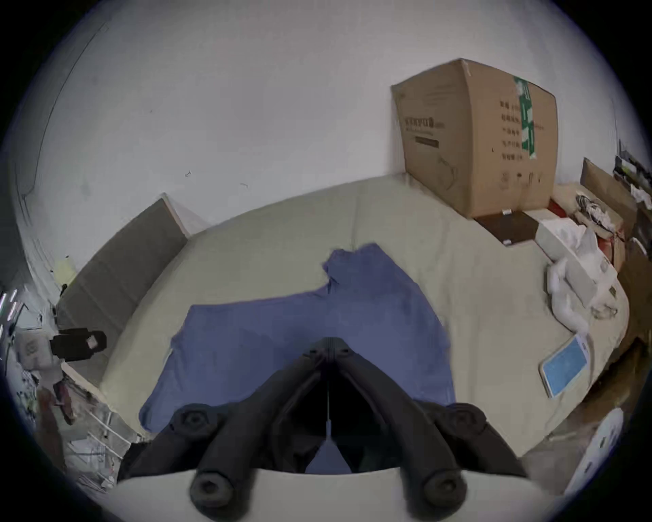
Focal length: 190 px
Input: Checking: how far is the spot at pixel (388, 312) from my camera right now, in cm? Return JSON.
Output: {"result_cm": 35.2}
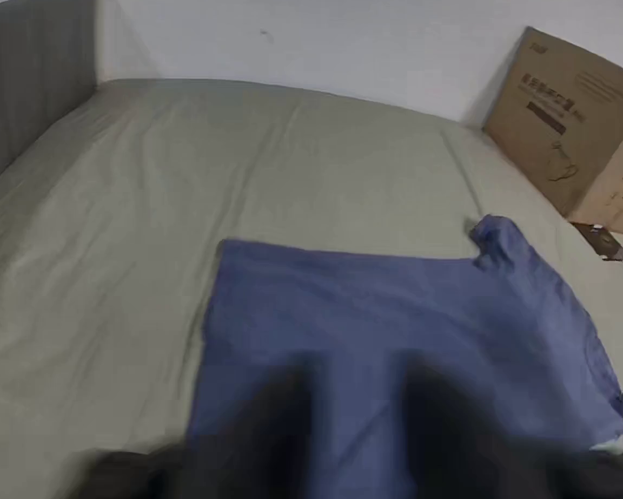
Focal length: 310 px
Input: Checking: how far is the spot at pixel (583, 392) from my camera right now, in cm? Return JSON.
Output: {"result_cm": 31.5}
